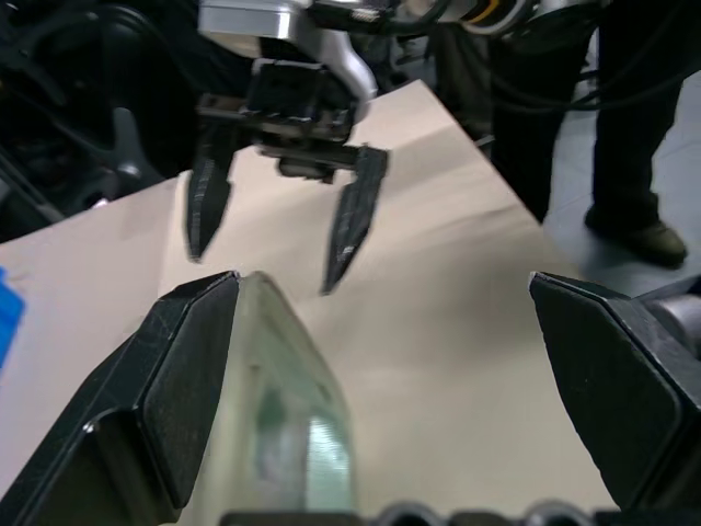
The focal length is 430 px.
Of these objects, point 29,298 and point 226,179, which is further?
point 29,298

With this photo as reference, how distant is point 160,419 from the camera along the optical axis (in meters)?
0.062

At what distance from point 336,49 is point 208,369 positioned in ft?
0.576

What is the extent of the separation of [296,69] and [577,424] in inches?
7.32

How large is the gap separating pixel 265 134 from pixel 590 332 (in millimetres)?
183

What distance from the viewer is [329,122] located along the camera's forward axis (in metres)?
0.213

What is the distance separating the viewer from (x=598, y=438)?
3.02 inches

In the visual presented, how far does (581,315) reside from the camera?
0.083 meters

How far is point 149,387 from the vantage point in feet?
0.198

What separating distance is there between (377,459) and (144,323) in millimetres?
247

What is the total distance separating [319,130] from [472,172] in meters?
0.264

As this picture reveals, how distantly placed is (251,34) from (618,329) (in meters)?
0.168

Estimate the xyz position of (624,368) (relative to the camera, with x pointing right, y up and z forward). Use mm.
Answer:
(44, -17, 69)

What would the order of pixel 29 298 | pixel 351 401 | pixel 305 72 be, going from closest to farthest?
pixel 305 72 → pixel 351 401 → pixel 29 298

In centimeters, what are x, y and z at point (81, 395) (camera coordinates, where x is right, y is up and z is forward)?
(-3.8, -1.8, 6.1)

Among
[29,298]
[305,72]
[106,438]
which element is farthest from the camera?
[29,298]

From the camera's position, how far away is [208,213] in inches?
8.55

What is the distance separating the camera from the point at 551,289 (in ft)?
0.317

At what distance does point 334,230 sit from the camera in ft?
0.666

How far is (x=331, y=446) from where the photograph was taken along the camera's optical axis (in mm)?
256

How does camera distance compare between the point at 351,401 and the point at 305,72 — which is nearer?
the point at 305,72

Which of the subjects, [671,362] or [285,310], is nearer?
[671,362]

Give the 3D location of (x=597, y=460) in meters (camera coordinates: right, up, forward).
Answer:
(0.044, -0.035, 0.077)
